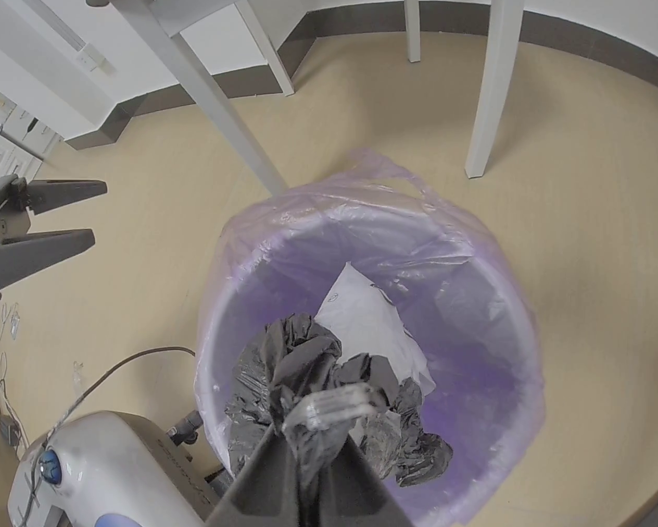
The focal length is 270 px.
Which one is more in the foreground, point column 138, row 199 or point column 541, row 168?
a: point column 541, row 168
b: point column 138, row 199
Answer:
a
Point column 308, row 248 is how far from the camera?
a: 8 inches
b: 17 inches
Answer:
a
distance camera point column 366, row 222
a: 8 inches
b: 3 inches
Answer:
a
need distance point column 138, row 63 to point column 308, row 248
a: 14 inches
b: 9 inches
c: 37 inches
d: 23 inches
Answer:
c
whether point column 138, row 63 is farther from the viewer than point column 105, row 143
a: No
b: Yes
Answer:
a
